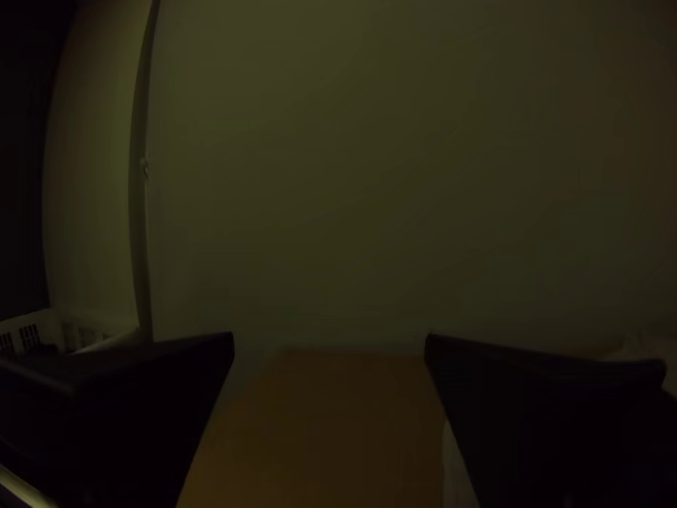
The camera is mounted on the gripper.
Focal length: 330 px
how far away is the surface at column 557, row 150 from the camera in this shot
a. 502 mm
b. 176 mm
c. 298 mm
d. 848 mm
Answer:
a.
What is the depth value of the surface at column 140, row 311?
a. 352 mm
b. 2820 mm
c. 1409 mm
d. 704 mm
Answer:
d.
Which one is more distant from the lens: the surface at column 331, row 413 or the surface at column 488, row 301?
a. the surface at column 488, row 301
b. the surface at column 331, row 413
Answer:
a.
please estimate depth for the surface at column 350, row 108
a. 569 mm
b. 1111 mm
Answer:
a.
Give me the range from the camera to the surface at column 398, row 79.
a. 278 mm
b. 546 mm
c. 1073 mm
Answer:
b.
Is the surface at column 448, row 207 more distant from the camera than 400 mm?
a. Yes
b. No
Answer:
a.
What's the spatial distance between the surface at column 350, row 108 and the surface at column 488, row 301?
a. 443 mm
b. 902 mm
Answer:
a.
